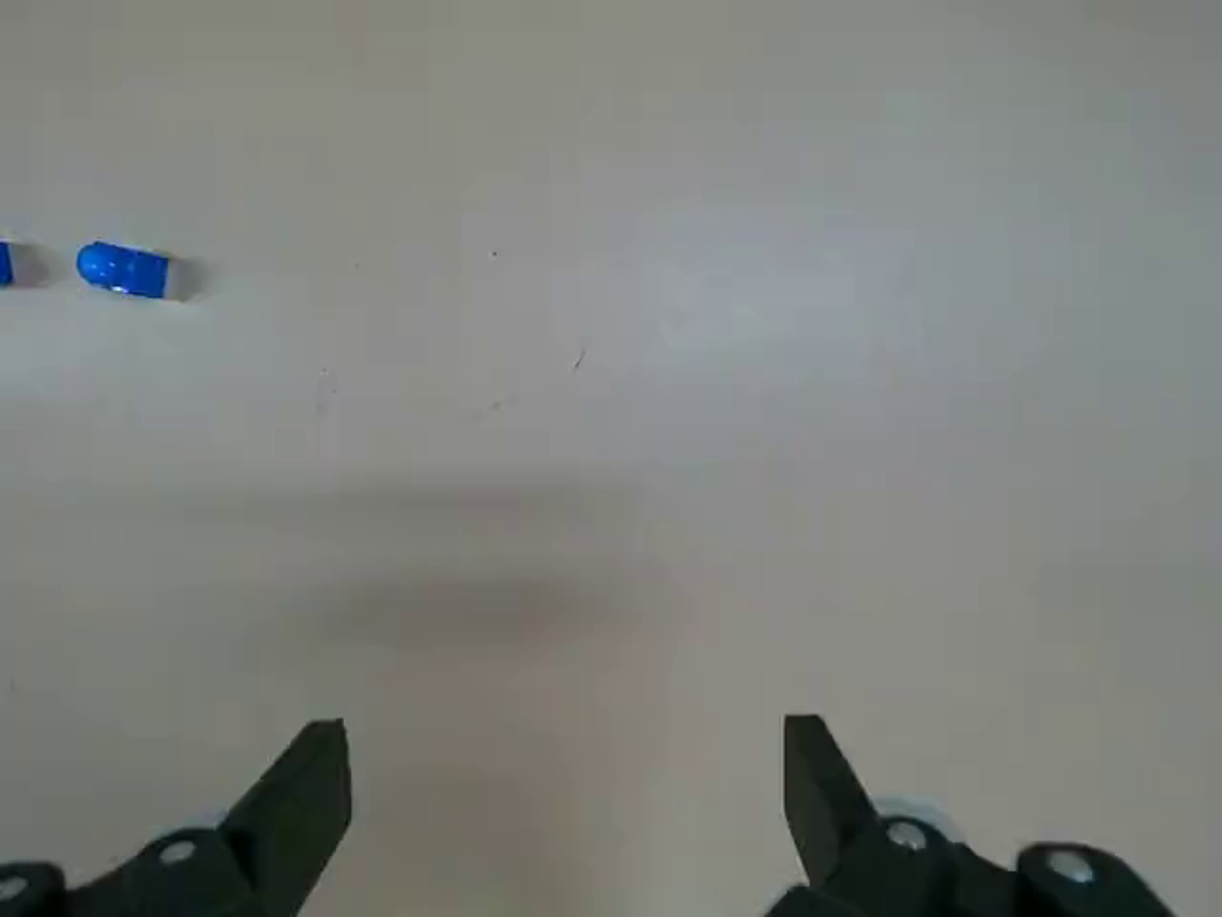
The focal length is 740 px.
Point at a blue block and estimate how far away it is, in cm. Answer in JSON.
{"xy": [126, 268], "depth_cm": 49.4}
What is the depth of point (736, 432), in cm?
55.9
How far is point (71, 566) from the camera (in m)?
0.578
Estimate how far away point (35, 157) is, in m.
0.545
